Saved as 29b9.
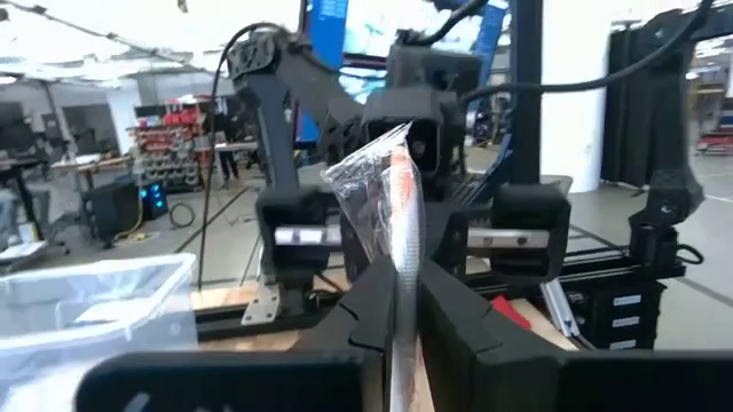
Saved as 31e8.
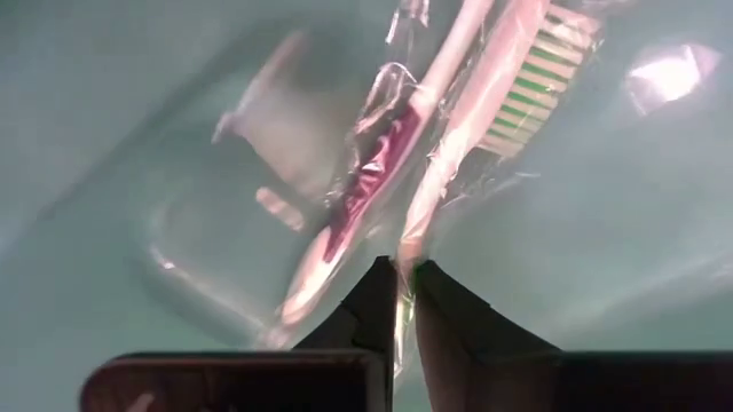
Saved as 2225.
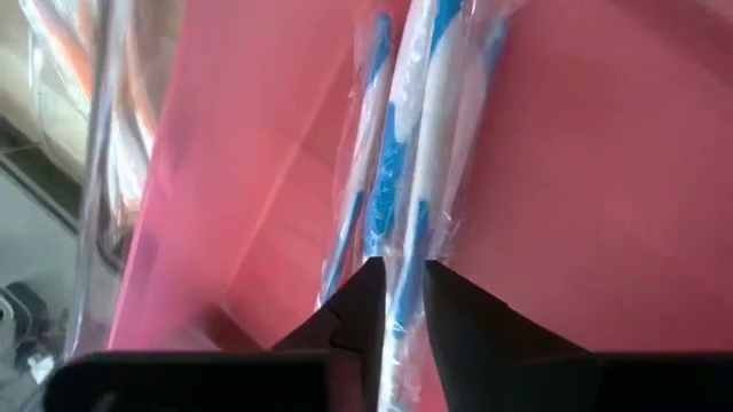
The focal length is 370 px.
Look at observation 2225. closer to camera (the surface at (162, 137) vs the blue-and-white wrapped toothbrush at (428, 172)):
the blue-and-white wrapped toothbrush at (428, 172)
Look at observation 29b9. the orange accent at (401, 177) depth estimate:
107 millimetres
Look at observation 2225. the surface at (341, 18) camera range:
131 millimetres
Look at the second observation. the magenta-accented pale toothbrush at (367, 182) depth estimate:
112 millimetres
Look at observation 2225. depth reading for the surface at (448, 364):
82 millimetres
